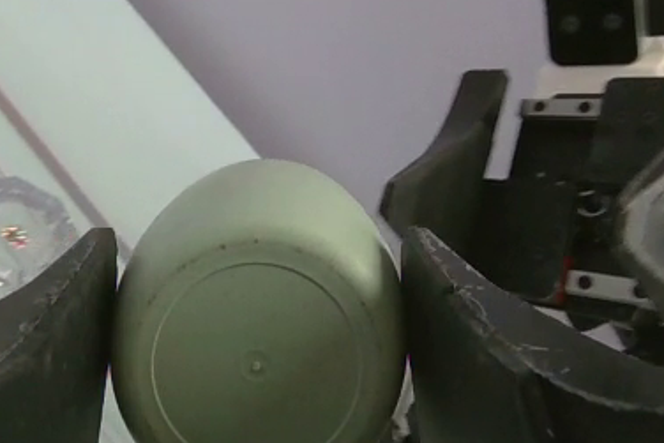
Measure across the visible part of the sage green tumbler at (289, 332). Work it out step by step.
Physical span ≈ 5.2 cm
Endpoints: (113, 332), (403, 332)
Apparent span = 403 - 113 = 290 px
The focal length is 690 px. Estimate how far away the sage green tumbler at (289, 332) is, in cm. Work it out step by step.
Distance from the camera = focal length · physical span / apparent span = 690 · 5.2 / 290 = 12.4 cm
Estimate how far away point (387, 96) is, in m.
0.79
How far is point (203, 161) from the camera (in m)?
0.71
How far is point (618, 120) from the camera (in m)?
0.28
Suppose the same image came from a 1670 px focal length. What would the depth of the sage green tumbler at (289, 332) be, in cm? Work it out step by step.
Distance from the camera = focal length · physical span / apparent span = 1670 · 5.2 / 290 = 29.9 cm
